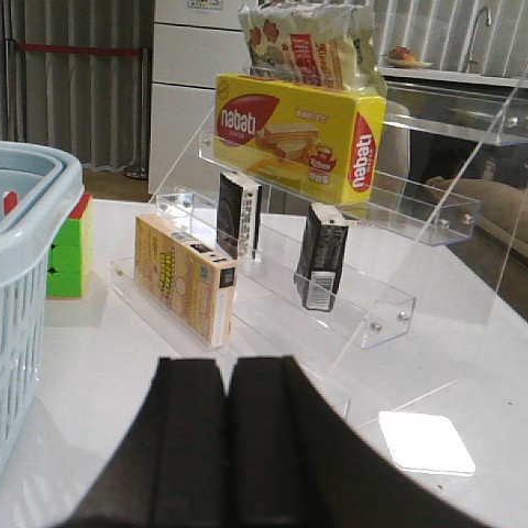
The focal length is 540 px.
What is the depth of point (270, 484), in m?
0.078
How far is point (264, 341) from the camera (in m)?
0.527
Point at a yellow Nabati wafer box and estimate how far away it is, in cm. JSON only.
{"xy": [299, 136], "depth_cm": 48.7}
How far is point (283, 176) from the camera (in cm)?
51.6
